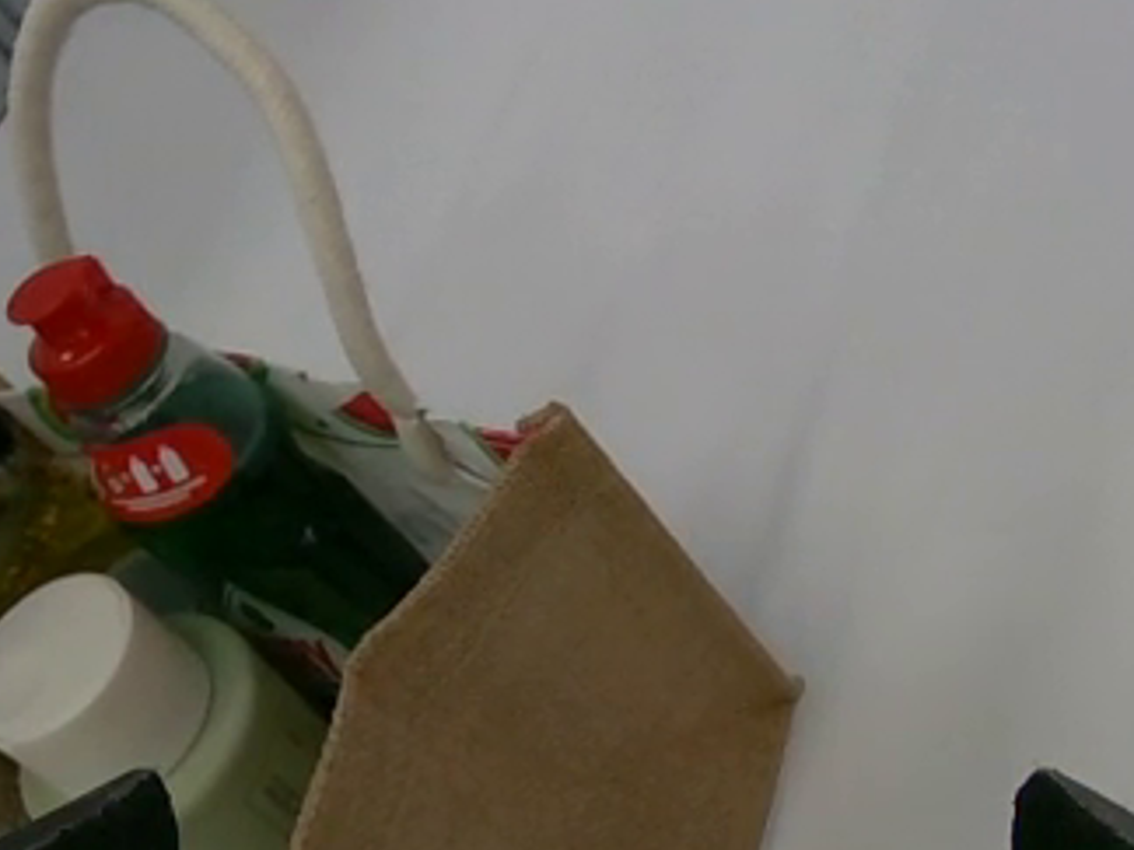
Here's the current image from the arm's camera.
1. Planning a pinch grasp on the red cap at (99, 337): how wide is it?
3 centimetres.
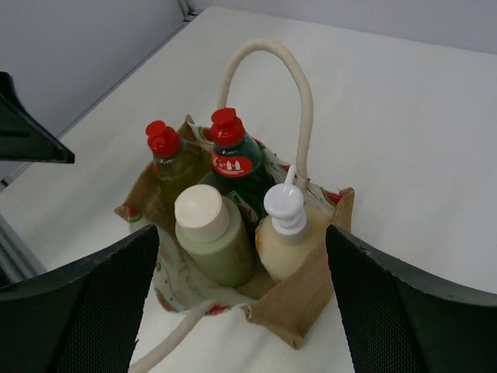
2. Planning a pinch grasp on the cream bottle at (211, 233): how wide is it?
6 centimetres.
